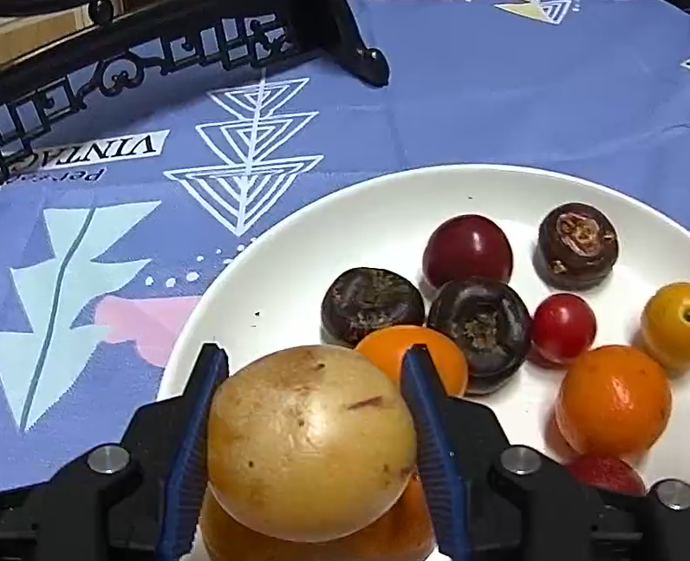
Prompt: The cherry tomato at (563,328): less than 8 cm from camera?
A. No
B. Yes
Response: A. No

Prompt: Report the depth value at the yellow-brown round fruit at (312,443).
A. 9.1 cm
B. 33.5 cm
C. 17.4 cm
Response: A. 9.1 cm

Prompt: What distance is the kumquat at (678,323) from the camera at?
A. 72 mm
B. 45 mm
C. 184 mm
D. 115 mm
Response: C. 184 mm

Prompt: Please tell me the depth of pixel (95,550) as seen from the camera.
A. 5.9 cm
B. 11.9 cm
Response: A. 5.9 cm

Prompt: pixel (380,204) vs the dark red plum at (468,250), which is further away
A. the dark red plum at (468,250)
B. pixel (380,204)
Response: B. pixel (380,204)

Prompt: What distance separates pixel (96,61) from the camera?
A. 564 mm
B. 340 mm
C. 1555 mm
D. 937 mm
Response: B. 340 mm

